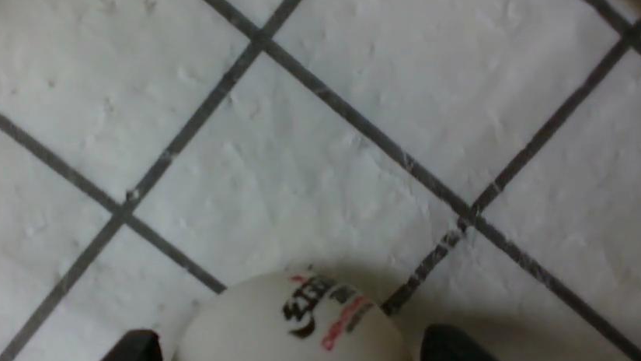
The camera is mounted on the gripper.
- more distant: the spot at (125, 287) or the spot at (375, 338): spot at (125, 287)
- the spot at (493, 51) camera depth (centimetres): 12.4
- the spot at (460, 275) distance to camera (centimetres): 13.1
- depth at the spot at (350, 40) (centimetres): 12.2
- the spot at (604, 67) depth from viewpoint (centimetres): 12.6
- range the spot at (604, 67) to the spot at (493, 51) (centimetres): 1.9
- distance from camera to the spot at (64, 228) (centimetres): 12.4
